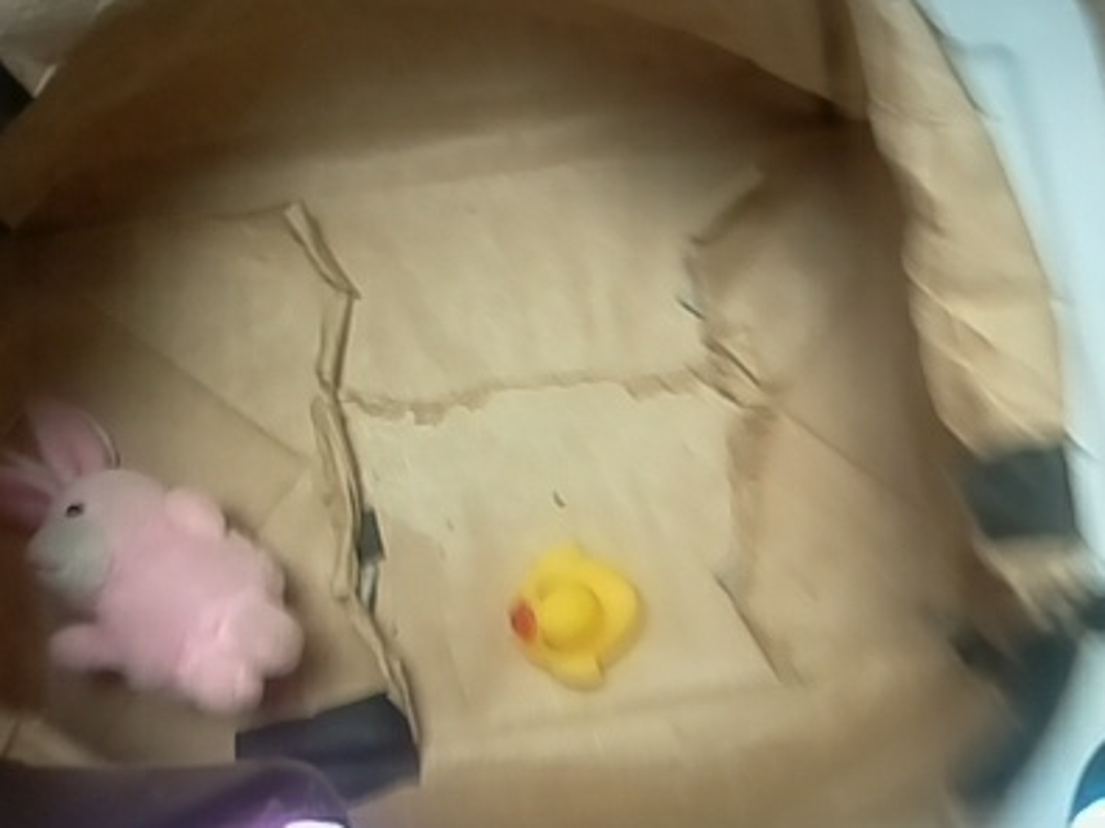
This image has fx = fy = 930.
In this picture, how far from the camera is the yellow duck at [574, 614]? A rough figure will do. Approximately 23 cm.
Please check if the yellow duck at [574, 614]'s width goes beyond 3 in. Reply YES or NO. NO
